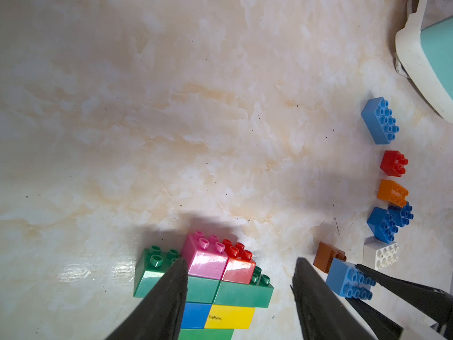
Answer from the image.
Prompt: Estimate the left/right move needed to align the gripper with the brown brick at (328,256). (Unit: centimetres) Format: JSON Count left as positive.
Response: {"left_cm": -11.9}

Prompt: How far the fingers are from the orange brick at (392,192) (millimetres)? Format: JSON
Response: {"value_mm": 329}

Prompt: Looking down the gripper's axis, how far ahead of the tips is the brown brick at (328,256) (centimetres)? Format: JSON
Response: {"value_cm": 10.9}

